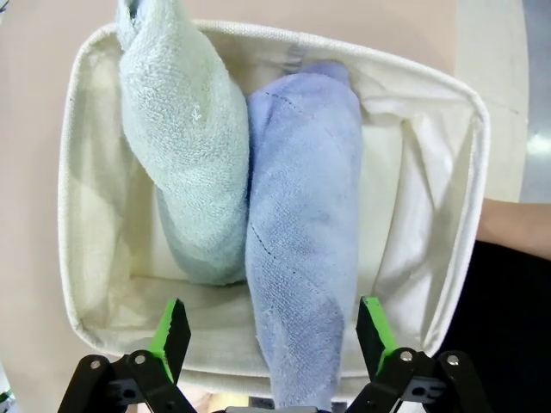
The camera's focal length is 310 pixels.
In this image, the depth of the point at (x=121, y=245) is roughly 24 cm.
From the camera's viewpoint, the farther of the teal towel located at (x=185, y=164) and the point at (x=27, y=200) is the point at (x=27, y=200).
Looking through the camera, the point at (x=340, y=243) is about 17 cm away.
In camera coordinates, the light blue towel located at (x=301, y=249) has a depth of 17 cm.
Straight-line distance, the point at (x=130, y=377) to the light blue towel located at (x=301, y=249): 11 cm.
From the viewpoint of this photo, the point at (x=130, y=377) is 8 cm away.
